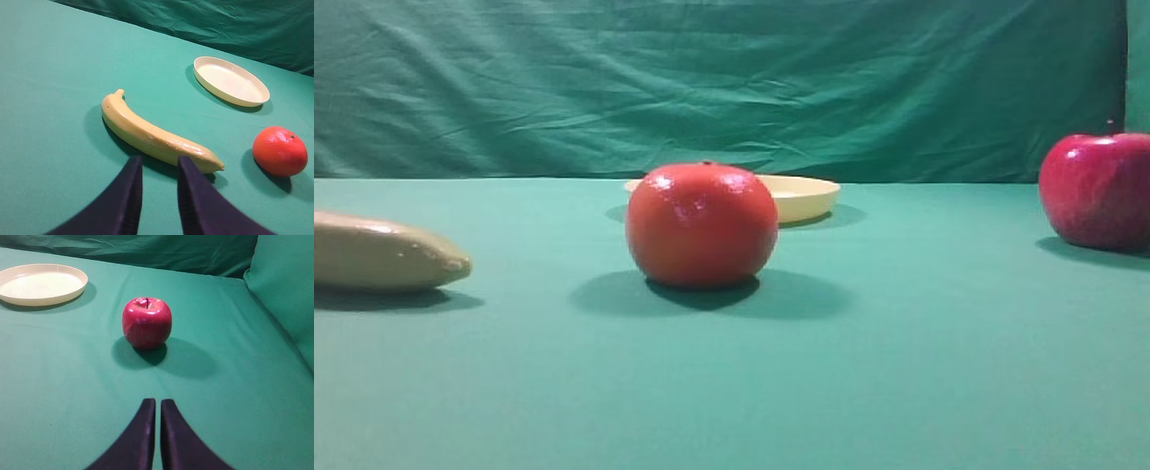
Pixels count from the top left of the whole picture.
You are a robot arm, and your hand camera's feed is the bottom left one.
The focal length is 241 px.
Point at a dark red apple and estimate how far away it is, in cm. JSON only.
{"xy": [146, 322], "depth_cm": 32.7}
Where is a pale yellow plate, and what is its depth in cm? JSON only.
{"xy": [41, 284], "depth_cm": 51.3}
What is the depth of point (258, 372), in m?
0.365
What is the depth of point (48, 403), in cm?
27.6
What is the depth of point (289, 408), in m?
0.315
